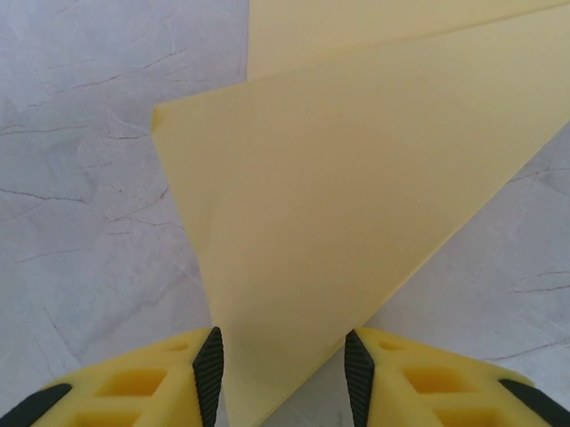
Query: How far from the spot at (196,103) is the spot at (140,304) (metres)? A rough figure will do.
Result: 0.07 m
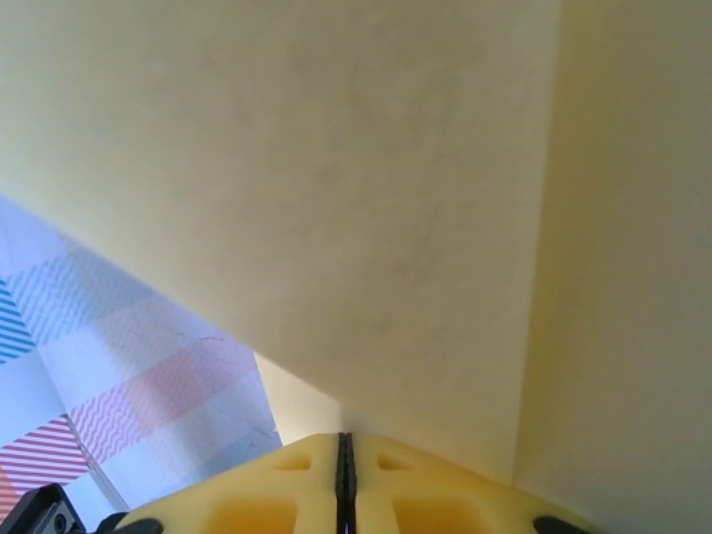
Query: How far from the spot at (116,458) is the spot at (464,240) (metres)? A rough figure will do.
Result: 0.62 m
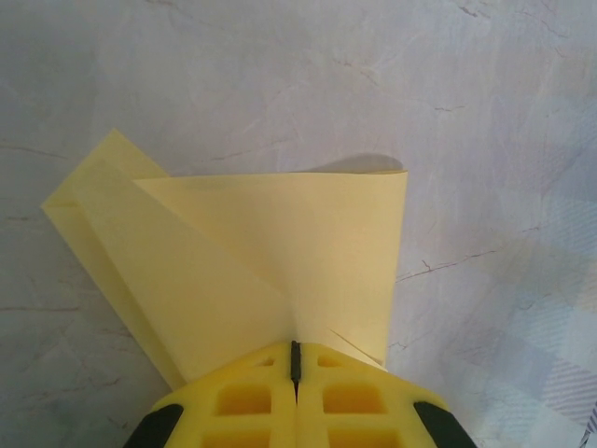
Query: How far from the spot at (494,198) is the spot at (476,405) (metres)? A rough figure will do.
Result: 0.12 m
